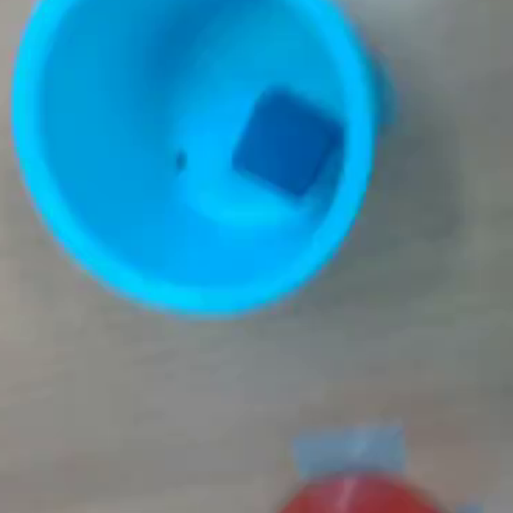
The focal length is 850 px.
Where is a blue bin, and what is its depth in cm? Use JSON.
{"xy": [196, 111], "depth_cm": 29.7}
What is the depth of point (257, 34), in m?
0.286
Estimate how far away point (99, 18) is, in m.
0.243
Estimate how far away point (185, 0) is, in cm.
26.7
